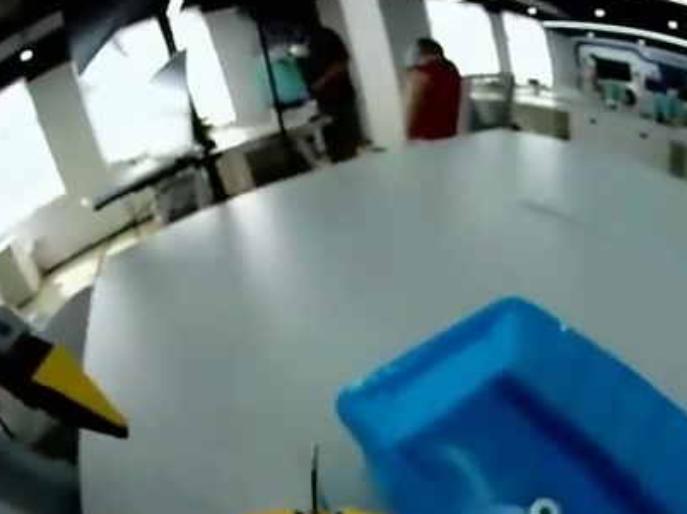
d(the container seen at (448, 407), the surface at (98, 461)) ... 0.24 meters
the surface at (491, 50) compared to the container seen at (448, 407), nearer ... the container seen at (448, 407)
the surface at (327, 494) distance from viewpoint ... 0.15 meters
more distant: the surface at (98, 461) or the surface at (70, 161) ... the surface at (70, 161)
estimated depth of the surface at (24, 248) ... 2.78 meters
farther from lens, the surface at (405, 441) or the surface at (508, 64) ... the surface at (508, 64)
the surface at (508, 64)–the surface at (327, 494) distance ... 5.68 meters
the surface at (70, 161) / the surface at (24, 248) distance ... 1.06 meters
